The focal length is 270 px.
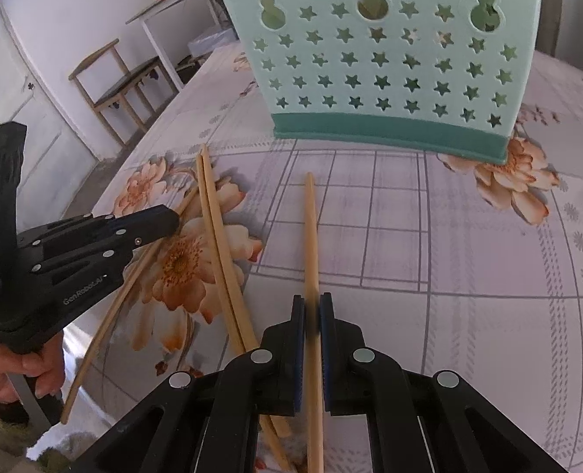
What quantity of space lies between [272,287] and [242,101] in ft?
0.741

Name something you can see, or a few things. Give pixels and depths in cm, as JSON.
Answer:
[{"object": "wooden chair", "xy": [121, 80], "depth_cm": 119.4}, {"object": "mint-green star-holed utensil holder", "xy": [380, 54], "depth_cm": 12.0}]

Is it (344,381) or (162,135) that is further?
(162,135)

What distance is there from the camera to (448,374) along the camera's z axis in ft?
0.200

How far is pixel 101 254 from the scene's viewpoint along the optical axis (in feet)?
0.389

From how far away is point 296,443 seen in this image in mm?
95

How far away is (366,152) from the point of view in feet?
0.574

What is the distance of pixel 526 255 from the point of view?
0.347 feet

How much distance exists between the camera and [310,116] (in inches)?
7.17

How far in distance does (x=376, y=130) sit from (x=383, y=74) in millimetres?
44

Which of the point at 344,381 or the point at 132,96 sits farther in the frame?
the point at 132,96

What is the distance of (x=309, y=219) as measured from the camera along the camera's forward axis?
0.509 feet

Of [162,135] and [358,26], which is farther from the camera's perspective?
[162,135]

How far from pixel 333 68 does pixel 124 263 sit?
169mm

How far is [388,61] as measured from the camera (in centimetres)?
12.3

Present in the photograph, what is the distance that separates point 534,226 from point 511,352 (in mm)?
79

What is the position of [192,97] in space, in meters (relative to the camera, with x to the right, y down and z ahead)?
(-0.145, -0.198, 0.330)

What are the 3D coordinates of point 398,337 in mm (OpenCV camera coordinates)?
(48, 47, 110)
